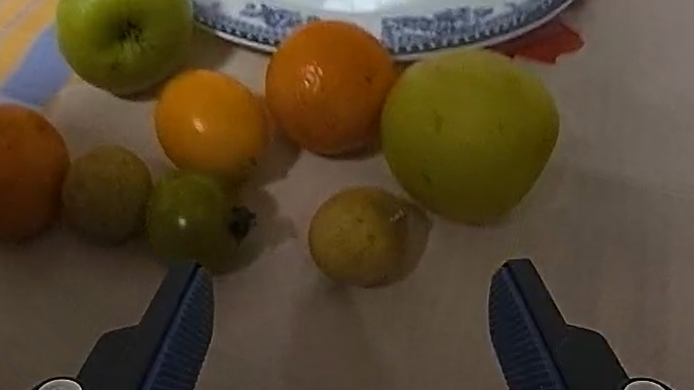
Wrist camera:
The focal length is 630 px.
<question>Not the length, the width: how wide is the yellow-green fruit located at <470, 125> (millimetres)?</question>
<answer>45</answer>
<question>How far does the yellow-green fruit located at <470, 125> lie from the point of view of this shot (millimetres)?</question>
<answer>157</answer>
